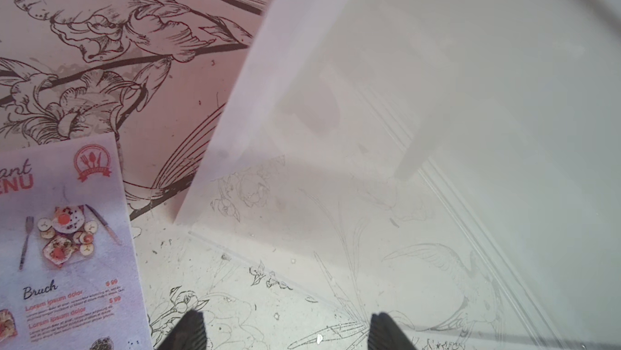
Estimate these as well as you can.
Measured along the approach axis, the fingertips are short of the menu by 2.1 inches.
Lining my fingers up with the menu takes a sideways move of 6.3 inches to the left.
